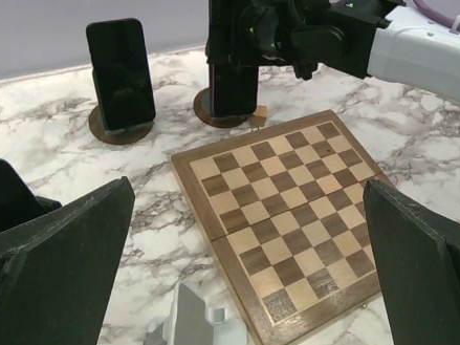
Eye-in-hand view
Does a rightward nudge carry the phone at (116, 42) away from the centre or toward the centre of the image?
toward the centre

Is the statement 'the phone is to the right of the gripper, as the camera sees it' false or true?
false

